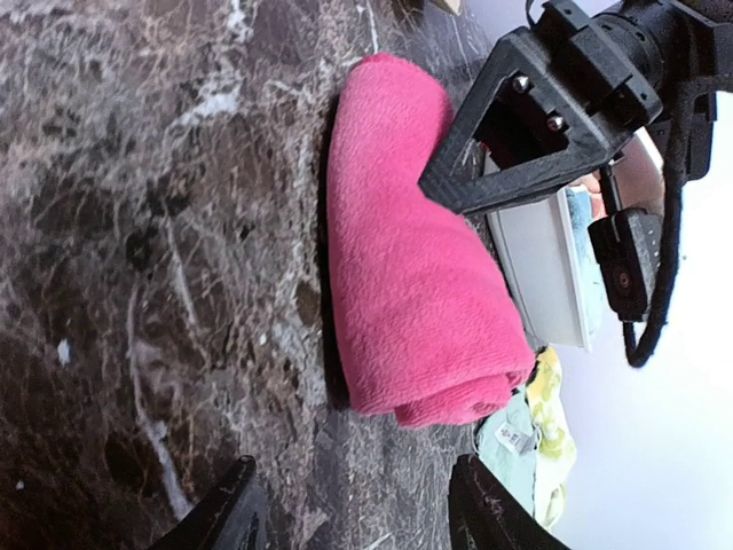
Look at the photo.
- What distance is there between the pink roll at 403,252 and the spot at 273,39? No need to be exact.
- ~11cm.
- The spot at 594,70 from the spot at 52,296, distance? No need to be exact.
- ~19cm.
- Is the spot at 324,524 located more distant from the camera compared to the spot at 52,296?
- Yep.
